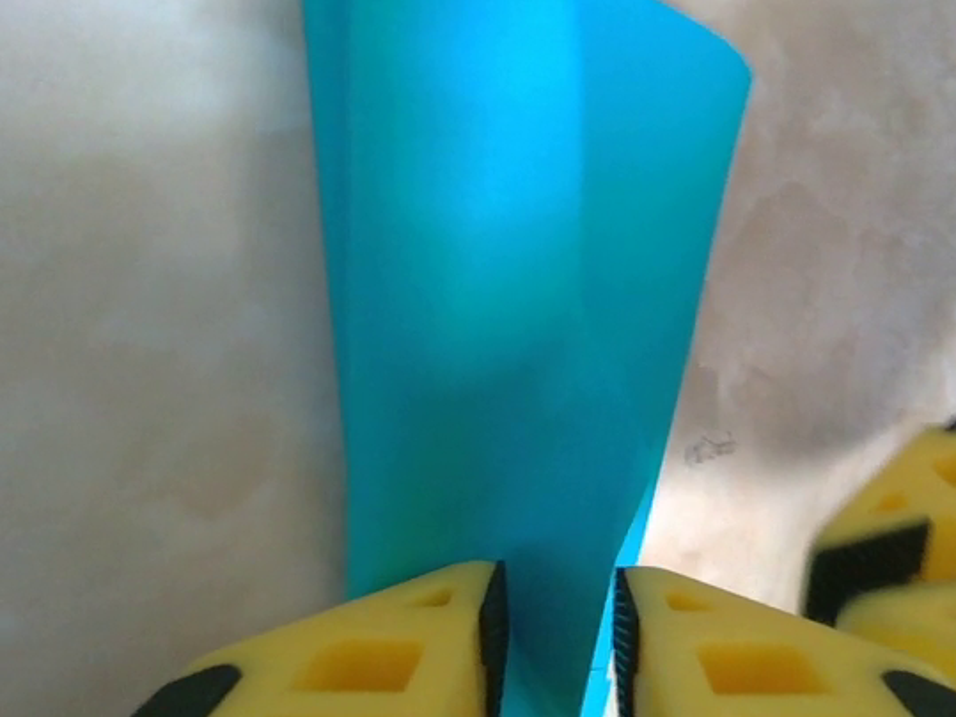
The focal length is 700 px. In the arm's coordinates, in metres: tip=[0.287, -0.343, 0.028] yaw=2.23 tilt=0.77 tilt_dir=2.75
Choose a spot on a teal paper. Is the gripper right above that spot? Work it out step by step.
Teal paper: pixel (525, 123)
Going straight down, the gripper lands at: (523, 577)
Error right in the image ≈ -0.002 m
Error up in the image ≈ 0.063 m
Image right, in the arm's axes = (cos(yaw), sin(yaw)) = (cos(2.23), sin(2.23)) = (-0.612, 0.790)
Image up, in the arm's axes = (-sin(yaw), cos(yaw)) = (-0.790, -0.612)
Move = error right × image right + error up × image up = -0.002 × (-0.612, 0.790) + 0.063 × (-0.790, -0.612) = (-0.049, -0.040) m
Goal = tip + move = (0.287, -0.343) + (-0.049, -0.040) = (0.238, -0.383) m
Distance to move = √((-0.049)² + (-0.040)²) = 0.063 m
Lined up (within 0.02 m)? 0.063 ≥ 0.02, so no
